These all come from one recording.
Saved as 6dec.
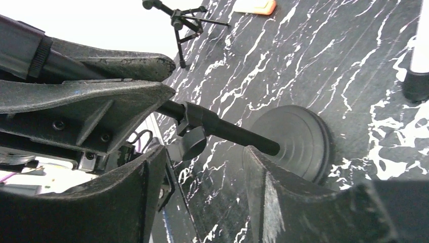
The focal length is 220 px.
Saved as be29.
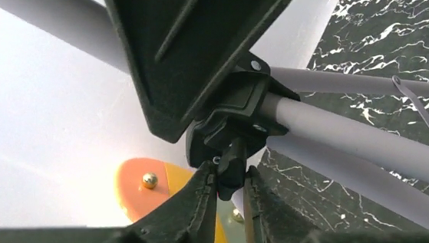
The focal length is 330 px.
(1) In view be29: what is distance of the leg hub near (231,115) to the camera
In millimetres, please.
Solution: 125 mm
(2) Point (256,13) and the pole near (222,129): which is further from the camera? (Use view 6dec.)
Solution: Point (256,13)
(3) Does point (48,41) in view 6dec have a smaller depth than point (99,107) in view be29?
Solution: Yes
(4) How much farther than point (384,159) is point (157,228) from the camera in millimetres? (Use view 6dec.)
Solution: 255 mm
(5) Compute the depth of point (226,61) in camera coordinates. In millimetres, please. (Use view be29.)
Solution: 117 mm
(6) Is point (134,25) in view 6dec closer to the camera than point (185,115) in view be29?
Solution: No
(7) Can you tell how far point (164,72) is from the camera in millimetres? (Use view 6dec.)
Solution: 133 mm
